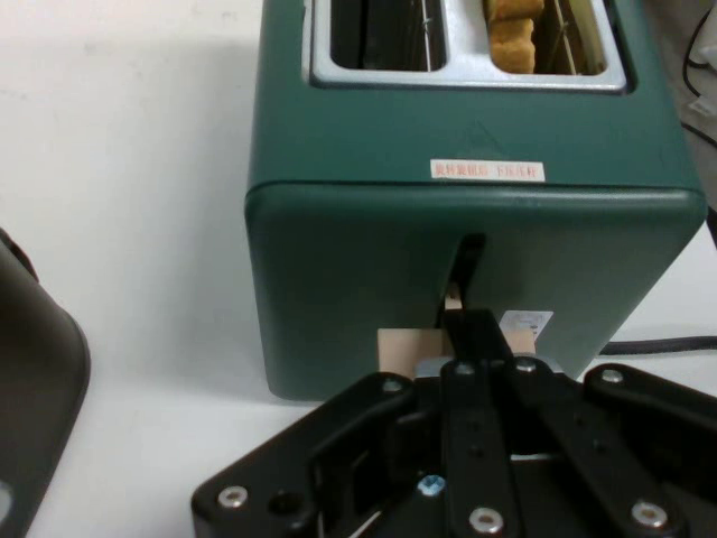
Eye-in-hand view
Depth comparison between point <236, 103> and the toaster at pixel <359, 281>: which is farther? Looks like point <236, 103>.
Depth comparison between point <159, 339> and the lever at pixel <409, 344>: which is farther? Looks like point <159, 339>.
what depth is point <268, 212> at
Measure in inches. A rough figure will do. 7 inches, roughly.
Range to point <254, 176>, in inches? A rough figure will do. Looks like 7 inches.
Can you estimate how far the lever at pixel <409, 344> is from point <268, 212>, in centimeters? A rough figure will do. About 6 centimeters, straight-line.
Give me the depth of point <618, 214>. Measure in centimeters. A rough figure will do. 18 centimeters.
